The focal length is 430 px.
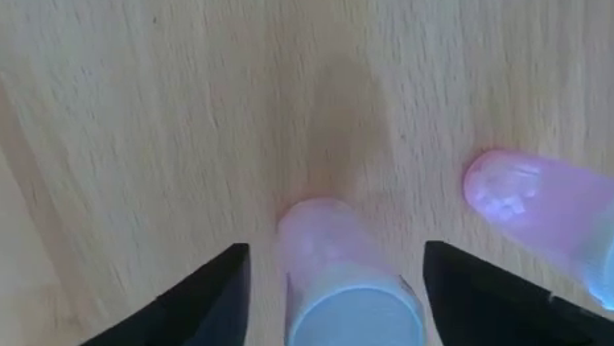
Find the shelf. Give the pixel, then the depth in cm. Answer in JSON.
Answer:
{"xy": [111, 103], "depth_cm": 11.9}

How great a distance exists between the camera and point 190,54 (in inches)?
4.64

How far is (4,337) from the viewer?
6.95 inches

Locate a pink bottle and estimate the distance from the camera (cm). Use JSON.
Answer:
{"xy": [338, 293], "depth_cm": 7.5}

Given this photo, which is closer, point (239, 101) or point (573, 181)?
point (573, 181)

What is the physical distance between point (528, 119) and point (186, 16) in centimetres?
10.4

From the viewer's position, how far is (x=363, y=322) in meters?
0.08

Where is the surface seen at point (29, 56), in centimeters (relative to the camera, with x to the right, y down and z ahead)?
(-7.6, -3.2, 11.5)

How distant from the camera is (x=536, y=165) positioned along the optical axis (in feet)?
0.36

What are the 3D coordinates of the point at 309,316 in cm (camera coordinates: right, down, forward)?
(0.0, 2.6, 7.5)

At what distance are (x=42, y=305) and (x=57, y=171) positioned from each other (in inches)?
3.49

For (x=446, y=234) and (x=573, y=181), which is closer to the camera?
(x=573, y=181)

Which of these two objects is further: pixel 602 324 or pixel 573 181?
pixel 573 181

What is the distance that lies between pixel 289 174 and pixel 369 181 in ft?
0.08

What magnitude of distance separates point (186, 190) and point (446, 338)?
3.16 inches

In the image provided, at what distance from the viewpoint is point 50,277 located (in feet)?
0.57

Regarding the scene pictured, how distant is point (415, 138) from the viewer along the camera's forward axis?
5.05 inches

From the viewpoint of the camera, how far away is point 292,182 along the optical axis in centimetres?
12.8

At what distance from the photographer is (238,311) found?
0.307 feet
